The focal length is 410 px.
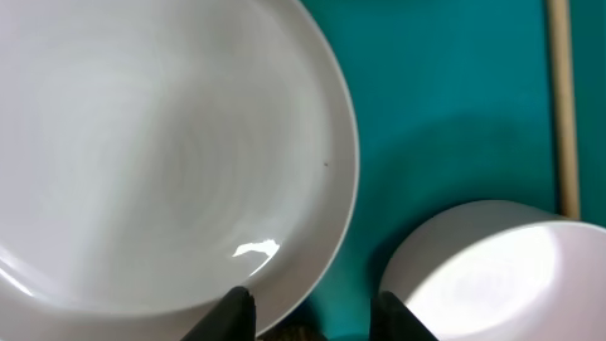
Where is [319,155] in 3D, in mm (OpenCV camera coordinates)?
(7, -7, 176)

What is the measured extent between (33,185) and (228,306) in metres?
0.13

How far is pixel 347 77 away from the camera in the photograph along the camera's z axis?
0.557 feet

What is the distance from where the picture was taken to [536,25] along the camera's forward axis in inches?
6.64

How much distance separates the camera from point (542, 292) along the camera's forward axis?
21.4 cm

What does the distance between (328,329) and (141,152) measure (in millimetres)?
128

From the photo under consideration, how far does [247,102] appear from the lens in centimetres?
16.9

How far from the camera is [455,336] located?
0.22m

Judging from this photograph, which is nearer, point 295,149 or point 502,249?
point 295,149

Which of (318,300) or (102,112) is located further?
(318,300)

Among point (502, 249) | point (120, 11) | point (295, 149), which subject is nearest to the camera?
point (120, 11)

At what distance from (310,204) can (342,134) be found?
0.04 m

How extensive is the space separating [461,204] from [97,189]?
0.540 feet

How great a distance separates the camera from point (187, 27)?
157mm

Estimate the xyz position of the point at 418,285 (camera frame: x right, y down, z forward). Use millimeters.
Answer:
(44, 43, 154)

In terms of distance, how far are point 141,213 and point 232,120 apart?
0.192ft

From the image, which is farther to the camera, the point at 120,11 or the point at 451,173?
the point at 451,173

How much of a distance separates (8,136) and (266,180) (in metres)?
0.10

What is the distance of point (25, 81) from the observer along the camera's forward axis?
0.16 metres

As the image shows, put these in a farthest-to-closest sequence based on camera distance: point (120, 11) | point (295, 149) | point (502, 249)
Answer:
1. point (502, 249)
2. point (295, 149)
3. point (120, 11)

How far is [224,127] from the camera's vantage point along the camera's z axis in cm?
17.2

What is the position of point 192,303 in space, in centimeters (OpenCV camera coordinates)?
(-5.3, 6.4, 19.8)

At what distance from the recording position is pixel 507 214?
0.548 feet
